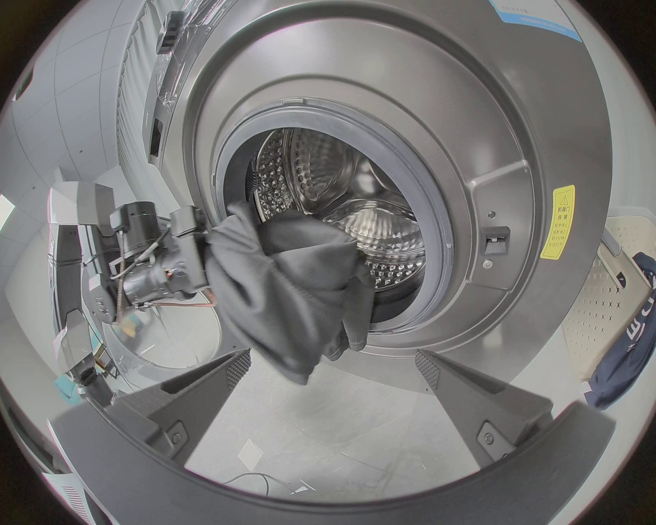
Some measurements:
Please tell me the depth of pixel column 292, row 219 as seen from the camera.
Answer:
18.1 centimeters
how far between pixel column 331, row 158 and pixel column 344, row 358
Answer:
50.7 centimeters
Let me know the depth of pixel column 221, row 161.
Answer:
17.0 centimeters
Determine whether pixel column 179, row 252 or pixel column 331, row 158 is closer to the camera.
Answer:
pixel column 179, row 252
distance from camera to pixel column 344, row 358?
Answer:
41.8 centimeters
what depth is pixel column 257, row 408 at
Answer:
50.3 centimeters
